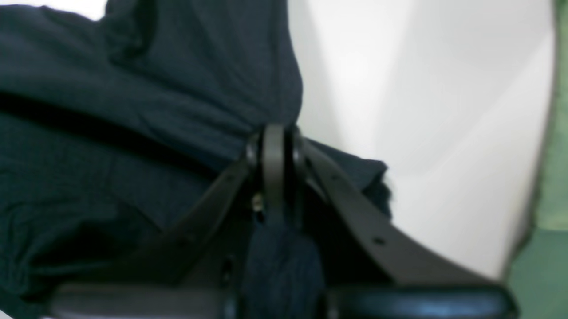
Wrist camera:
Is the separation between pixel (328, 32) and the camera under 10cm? No.
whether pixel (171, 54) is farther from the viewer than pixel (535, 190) No.
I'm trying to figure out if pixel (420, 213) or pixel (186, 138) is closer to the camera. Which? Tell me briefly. That would be pixel (186, 138).
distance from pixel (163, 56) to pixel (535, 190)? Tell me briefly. I'd say 32.3cm.
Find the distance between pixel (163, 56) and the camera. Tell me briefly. Maybe 15.5cm.
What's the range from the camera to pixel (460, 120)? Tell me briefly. 20.2cm.
